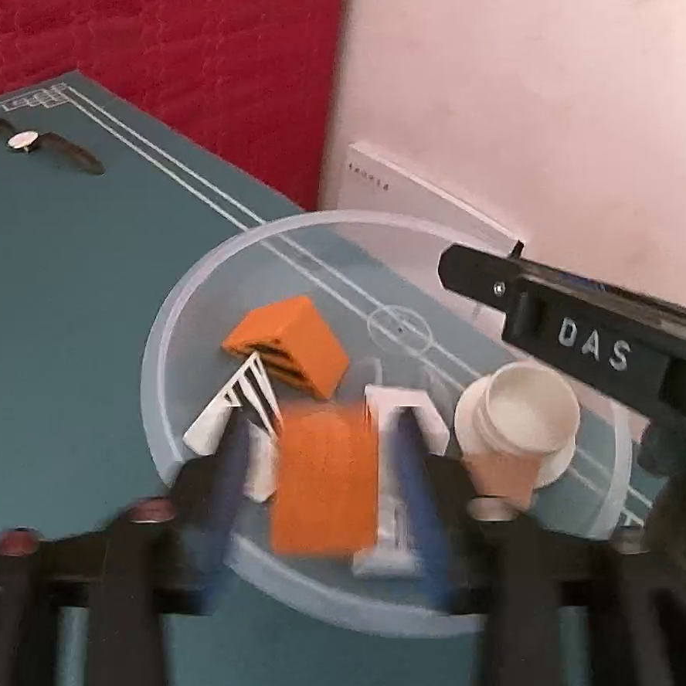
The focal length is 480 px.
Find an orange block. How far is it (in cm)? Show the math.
Position in the image: (325, 504)
Opposite edges: (277, 479), (378, 481)
Apparent size = √((378 − 277)² + (481 − 479)²) = 101 px
Physical size ≈ 2.5 cm
Depth = focal length × physical size ÷ apparent size = 480 × 2.5 ÷ 101 = 11.9 cm
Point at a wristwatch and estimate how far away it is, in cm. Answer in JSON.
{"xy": [25, 141], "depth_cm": 34.5}
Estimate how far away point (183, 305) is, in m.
0.205
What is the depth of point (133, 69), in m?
0.557
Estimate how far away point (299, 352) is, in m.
0.211
